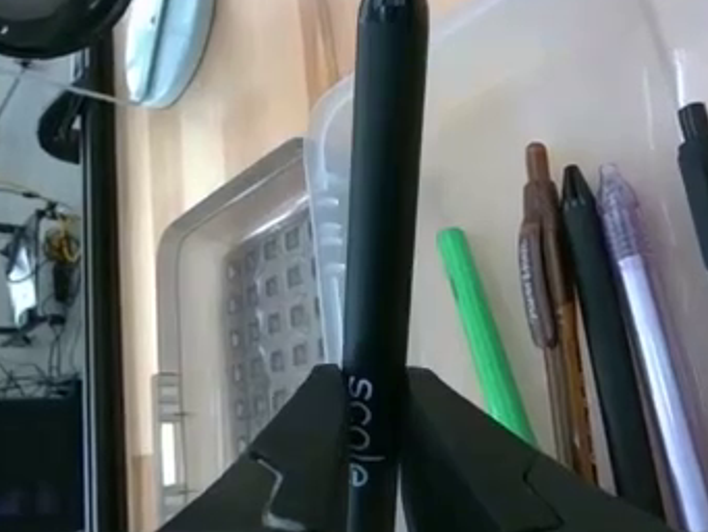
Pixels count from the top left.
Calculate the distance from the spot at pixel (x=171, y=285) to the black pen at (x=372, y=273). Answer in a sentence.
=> The actual distance between the spot at pixel (x=171, y=285) and the black pen at (x=372, y=273) is close to 26.9 cm.
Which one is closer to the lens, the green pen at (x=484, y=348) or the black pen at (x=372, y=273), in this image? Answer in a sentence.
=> Looking at the green pen at (x=484, y=348) and the black pen at (x=372, y=273), the camera sits closer to the black pen.
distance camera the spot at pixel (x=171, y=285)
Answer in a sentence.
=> The scene depth at the spot at pixel (x=171, y=285) is 33.1 cm.
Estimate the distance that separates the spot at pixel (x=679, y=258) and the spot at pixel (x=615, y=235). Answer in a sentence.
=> In the real scene, the spot at pixel (x=679, y=258) and the spot at pixel (x=615, y=235) are separated by 1.6 cm, point to point.
